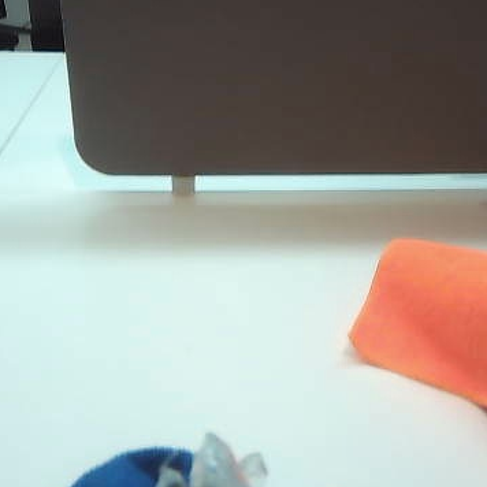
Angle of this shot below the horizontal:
27°
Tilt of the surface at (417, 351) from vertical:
34°
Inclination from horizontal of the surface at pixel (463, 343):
75°
